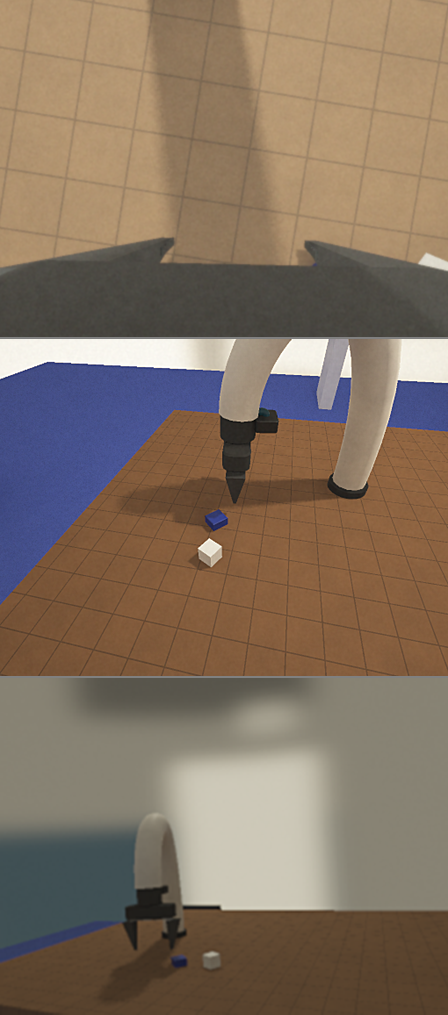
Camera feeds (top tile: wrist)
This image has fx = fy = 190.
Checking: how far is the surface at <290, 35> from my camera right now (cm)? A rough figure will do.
17 cm

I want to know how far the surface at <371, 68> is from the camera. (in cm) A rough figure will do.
17 cm

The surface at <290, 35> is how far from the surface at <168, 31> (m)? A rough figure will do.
0.11 m

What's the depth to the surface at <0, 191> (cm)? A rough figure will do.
19 cm

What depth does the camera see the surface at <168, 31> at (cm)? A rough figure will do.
18 cm

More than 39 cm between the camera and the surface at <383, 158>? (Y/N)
N

